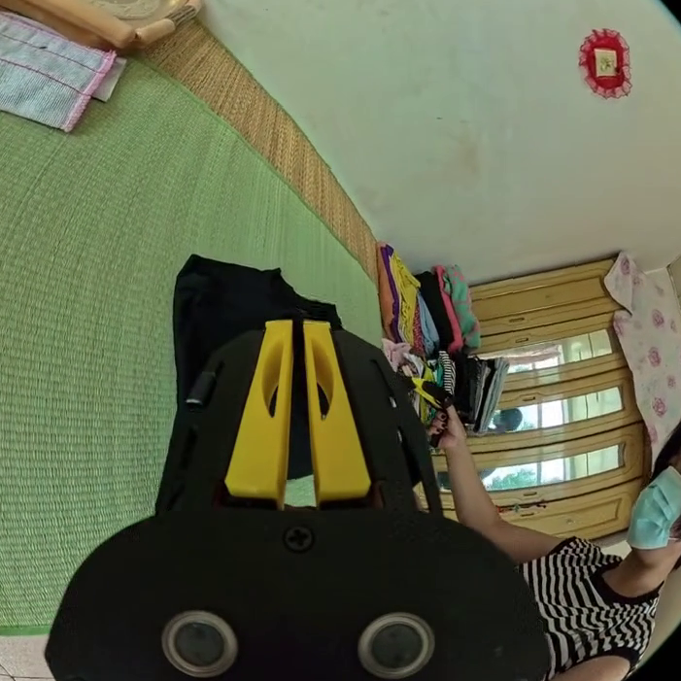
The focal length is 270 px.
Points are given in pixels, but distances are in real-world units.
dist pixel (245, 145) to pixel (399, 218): 83.3 centimetres
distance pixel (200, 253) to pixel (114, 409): 22.8 centimetres
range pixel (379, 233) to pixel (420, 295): 41.3 centimetres
